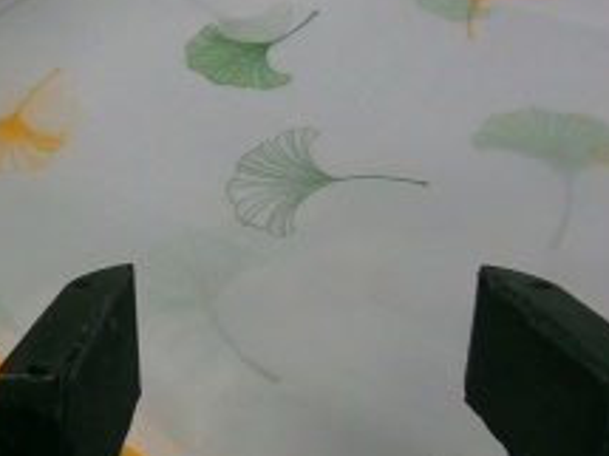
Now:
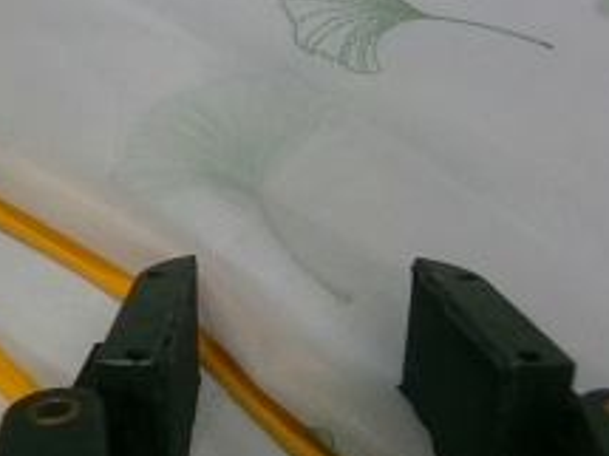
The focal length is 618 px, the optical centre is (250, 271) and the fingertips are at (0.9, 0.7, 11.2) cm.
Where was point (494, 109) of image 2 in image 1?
[386, 242]
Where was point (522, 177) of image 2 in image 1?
[409, 290]
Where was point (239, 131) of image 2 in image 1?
[194, 280]
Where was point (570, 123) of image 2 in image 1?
[448, 241]
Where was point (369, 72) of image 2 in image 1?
[290, 233]
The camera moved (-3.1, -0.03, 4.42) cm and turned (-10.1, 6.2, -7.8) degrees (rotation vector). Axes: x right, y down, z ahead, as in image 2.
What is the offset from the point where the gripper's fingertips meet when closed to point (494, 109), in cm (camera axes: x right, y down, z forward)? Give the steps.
Match in image 1: (386, 242)
Lens distortion: small
Corrected for the turn = (386, 242) rotated by (10.1, -6.2, 7.8) degrees = (330, 147)
Disparity in x = 330 - 494 = -164 px
Pixels from centre = 330 - 250 = 80 px
Depth = (focal length * move right - pixels from centre * move ahead) / disparity = (618 * (-3.1) - 80 * 4.42) / (-164) = (-1915.8 - 353.6) / (-164) = -2269.4 / (-164) = 13.8 cm
Right of the camera = (x - centre x) * depth / focal length = (494 - 250) * 13.8 / 618 = 5.4 cm
Down from the camera = (y - centre y) * depth / focal length = (109 - 271) * 13.8 / 618 = -3.6 cm
From the fingertips = (right, down, depth) - fingertips = (5.4, -3.6, 13.8) - (0.9, 0.7, 11.2) = (4.5, -4.3, 2.6) cm
If I closed now, would that point be between the fingertips? no
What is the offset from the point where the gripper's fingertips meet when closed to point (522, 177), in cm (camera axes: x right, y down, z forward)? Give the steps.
Match in image 1: (409, 290)
Lens distortion: small
Corrected for the turn = (409, 290) rotated by (10.1, -6.2, 7.8) degrees = (344, 198)
Disparity in x = 344 - 522 = -178 px
Pixels from centre = 344 - 250 = 94 px
Depth = (focal length * move right - pixels from centre * move ahead) / disparity = (618 * (-3.1) - 94 * 4.42) / (-178) = (-1915.8 - 415.48) / (-178) = -2331.28 / (-178) = 13.1 cm
Right of the camera = (x - centre x) * depth / focal length = (522 - 250) * 13.1 / 618 = 5.8 cm
Down from the camera = (y - centre y) * depth / focal length = (177 - 271) * 13.1 / 618 = -2.0 cm
From the fingertips = (right, down, depth) - fingertips = (5.8, -2.0, 13.1) - (0.9, 0.7, 11.2) = (4.9, -2.7, 1.9) cm
If I closed now, would that point be between the fingertips? no
